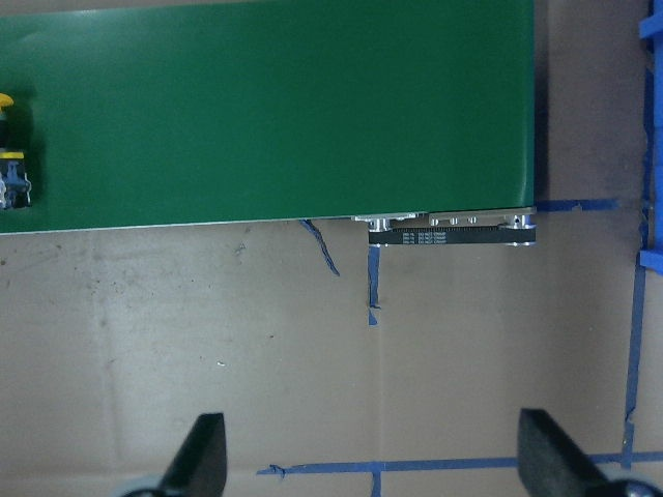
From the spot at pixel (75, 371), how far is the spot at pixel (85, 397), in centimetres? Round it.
3

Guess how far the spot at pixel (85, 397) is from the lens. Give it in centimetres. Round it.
45

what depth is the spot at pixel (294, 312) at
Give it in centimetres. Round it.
44

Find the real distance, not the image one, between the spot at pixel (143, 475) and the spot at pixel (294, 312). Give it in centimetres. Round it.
22

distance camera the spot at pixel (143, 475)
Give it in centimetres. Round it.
46

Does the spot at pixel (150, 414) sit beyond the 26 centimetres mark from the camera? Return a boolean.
True

